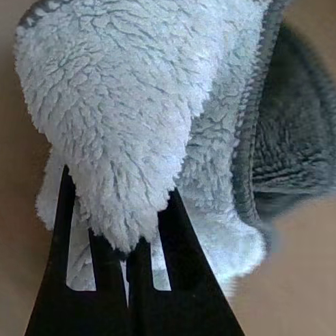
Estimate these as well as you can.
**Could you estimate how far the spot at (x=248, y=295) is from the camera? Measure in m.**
~0.229 meters.

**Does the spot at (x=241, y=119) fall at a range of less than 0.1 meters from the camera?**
No.

